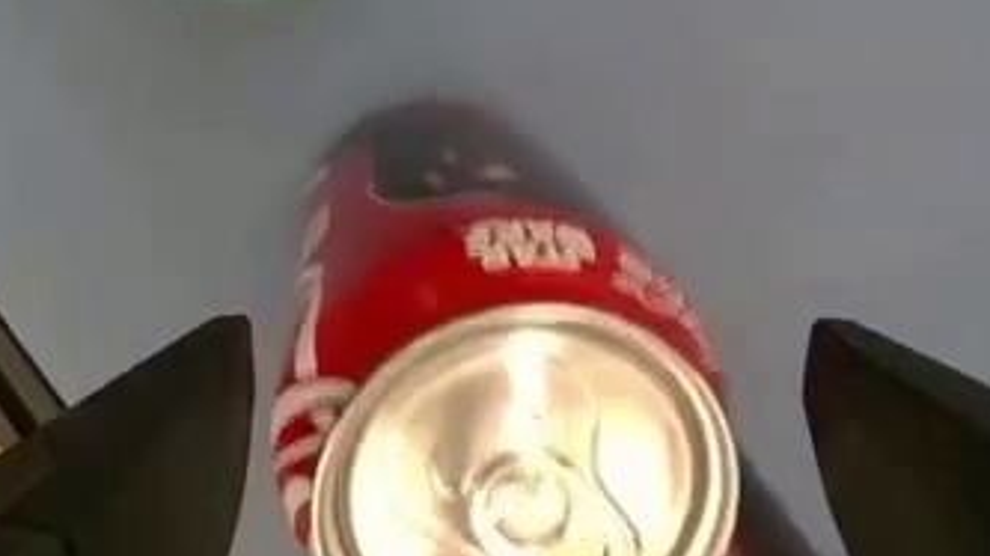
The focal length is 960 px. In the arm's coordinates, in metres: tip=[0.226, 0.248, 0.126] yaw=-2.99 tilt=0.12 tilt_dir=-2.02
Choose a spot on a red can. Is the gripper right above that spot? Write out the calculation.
Red can: at (521, 506)
Going straight down, the gripper lands at: (539, 354)
Gap right in the image ≈ -0.002 m
Gap up in the image ≈ -0.020 m
Image right, in the arm's axes = (cos(yaw), sin(yaw)) = (cos(-2.99), sin(-2.99)) = (-0.989, -0.151)
Image up, in the arm's axes = (-sin(yaw), cos(yaw)) = (0.151, -0.989)
Move = gap right · image right + gap up · image up = -0.002 · (-0.989, -0.151) + (-0.020) · (0.151, -0.989) = (-0.001, 0.020) m
Goal = tip + move = (0.226, 0.248) + (-0.001, 0.020) = (0.225, 0.268) m
Length of the move = √((-0.001)² + 0.020²) = 0.02002 m
Lined up (within 0.02 m)? 0.02002 ≥ 0.02, so no
